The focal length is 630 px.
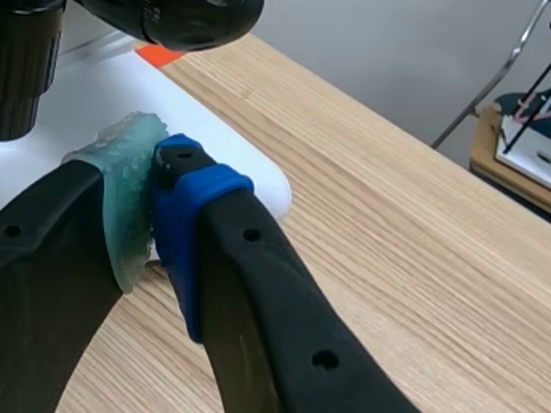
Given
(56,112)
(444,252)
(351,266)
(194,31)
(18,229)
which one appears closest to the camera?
(18,229)

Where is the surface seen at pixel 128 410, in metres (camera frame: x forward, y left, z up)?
(0.226, 0.053, -0.073)

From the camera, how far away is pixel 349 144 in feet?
1.28

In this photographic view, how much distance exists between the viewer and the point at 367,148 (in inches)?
15.50

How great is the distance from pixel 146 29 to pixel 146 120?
8.1cm

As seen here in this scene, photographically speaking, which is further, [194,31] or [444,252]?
[444,252]

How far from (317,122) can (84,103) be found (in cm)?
18.6

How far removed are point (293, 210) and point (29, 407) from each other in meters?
0.25

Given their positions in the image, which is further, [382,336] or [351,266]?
[351,266]

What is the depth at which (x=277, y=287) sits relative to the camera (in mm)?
80

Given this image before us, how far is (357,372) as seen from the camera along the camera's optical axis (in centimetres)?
6.8

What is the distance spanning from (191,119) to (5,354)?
0.20 metres

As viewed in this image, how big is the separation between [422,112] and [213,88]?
101.2 centimetres

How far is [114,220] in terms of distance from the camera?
0.11 m

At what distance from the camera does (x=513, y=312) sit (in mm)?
338

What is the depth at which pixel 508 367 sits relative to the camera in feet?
1.02

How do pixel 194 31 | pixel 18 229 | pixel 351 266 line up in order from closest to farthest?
1. pixel 18 229
2. pixel 194 31
3. pixel 351 266

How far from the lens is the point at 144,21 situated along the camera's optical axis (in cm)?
19.1

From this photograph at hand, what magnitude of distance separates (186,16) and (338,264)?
164mm

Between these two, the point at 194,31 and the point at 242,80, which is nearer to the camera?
the point at 194,31

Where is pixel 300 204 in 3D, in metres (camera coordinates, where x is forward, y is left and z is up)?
(0.336, -0.012, 0.002)

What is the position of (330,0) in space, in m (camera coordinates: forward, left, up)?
(1.221, -0.108, 0.406)

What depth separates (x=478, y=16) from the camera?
3.844ft
